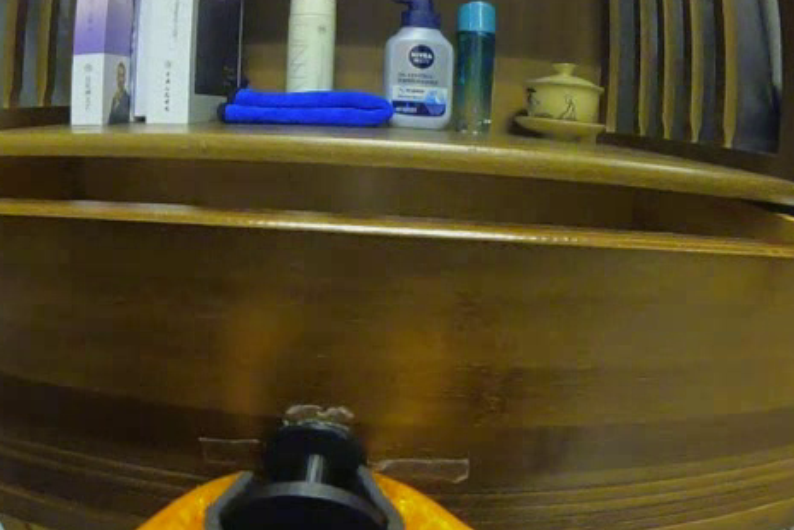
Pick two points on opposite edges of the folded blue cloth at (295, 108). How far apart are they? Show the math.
True size ≈ 13.4 cm
Endpoints: (222, 107), (395, 110)
Size in pixels = sqrt((395 - 222)^2 + (110 - 107)^2) = 173 px
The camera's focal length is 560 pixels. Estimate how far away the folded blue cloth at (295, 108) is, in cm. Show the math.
Distance = focal length * true size / size in pixels = 560 * 13.4 / 173 = 43.4 cm
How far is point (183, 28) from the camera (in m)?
0.367
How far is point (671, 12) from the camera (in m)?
0.369
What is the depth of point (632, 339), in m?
0.135
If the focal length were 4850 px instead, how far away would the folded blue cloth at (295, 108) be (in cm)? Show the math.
Distance = focal length * true size / size in pixels = 4850 * 13.4 / 173 = 375.7 cm
